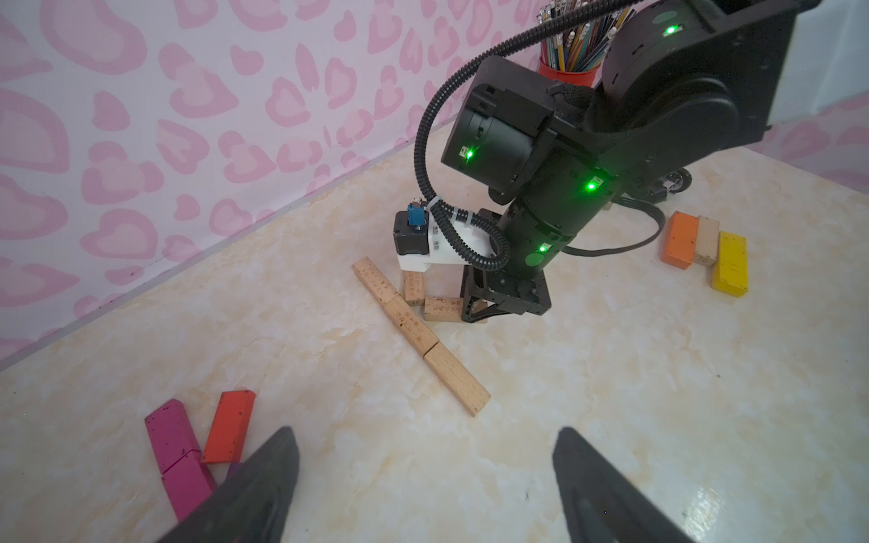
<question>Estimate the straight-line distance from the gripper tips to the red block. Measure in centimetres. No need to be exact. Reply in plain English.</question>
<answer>Approximately 29cm.</answer>
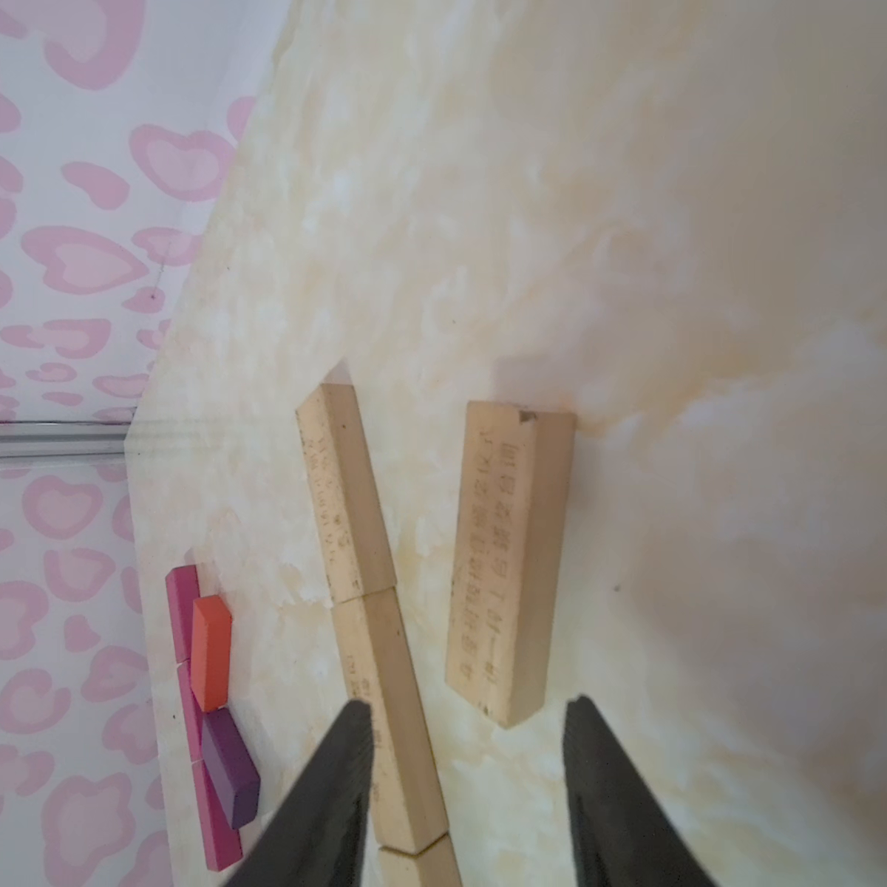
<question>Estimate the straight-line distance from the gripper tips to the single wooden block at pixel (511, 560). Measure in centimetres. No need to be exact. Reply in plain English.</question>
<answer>Approximately 4cm.</answer>
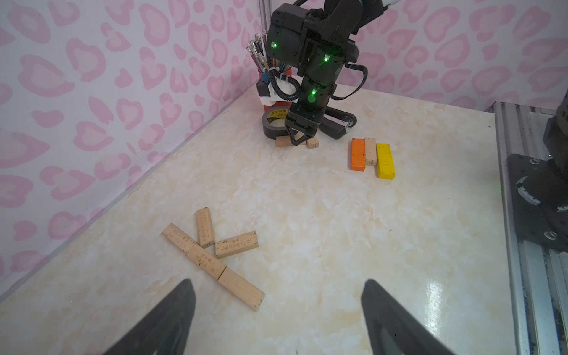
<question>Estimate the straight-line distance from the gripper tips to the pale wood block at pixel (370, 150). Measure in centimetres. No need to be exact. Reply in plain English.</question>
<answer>Approximately 43cm.</answer>
